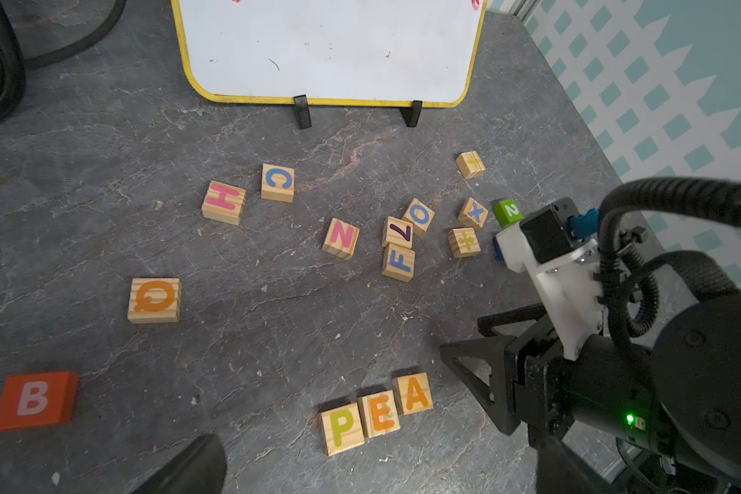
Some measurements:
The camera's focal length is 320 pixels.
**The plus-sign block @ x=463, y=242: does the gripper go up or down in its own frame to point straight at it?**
down

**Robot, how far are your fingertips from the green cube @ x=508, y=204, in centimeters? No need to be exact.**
40

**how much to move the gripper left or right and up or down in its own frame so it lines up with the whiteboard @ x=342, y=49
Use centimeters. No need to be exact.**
4 to the left and 13 up

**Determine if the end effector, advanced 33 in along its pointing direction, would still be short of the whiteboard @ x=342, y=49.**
no

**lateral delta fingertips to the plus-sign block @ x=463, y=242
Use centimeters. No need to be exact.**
10 to the right

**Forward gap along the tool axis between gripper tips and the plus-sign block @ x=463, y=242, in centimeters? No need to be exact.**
29

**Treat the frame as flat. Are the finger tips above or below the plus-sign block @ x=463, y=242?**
below

